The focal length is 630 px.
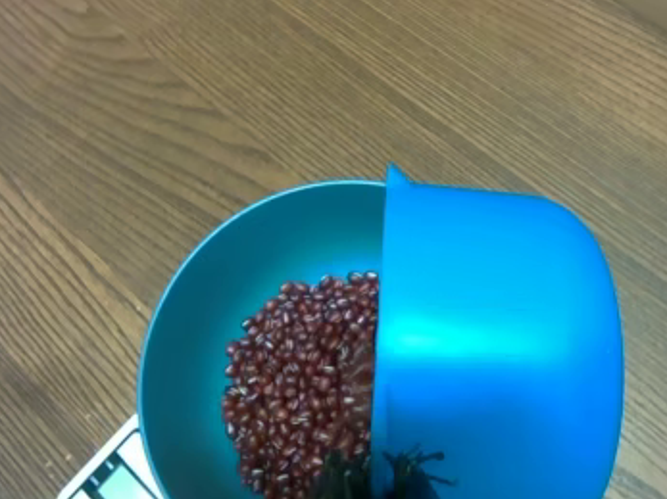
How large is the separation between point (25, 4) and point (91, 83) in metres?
0.092

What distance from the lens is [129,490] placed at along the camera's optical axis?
0.324 metres

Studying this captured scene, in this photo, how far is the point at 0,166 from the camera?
0.425m

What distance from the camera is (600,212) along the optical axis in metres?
0.378

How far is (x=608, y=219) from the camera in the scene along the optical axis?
37.5cm

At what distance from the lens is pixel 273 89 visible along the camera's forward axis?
1.415ft

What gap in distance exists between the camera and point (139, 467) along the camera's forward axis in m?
0.324

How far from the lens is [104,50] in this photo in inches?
17.89

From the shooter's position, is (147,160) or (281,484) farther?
(147,160)

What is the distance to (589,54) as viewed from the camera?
1.388 feet

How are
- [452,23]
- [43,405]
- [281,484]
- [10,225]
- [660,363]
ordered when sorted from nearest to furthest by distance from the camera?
[281,484] < [660,363] < [43,405] < [10,225] < [452,23]

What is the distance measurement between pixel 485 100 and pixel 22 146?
12.13 inches

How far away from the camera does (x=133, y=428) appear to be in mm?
332

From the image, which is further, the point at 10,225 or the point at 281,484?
the point at 10,225

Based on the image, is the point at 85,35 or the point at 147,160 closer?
the point at 147,160

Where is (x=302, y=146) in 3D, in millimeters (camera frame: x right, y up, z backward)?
(-19, 67, -412)

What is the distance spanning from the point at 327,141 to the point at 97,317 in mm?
178

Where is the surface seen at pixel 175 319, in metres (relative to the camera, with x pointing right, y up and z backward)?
(-0.068, -0.031, -0.279)

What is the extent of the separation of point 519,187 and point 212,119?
8.14 inches

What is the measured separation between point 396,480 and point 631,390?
0.992 ft

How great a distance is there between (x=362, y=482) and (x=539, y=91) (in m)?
0.386

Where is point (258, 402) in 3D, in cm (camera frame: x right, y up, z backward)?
(-3.5, -7.3, -30.0)

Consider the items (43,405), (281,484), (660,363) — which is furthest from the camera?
(43,405)
